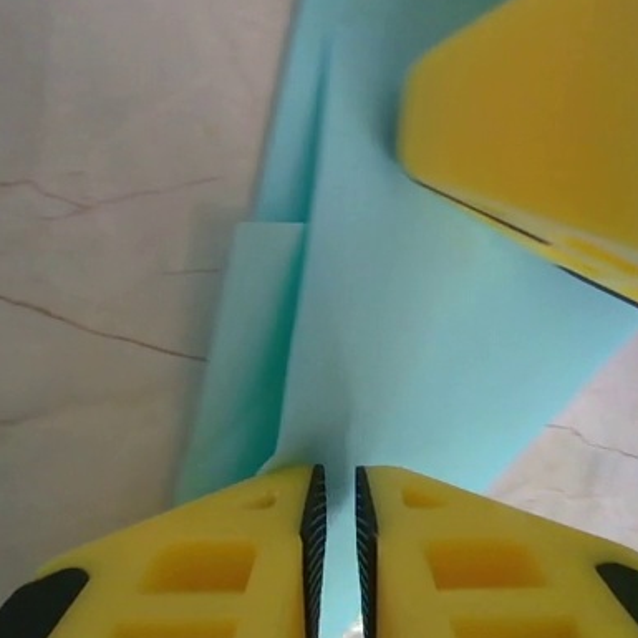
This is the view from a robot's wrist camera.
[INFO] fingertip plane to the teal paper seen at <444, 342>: 0.020 meters
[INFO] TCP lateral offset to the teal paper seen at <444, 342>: right by 0.017 meters
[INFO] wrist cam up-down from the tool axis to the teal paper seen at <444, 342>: up by 0.013 meters
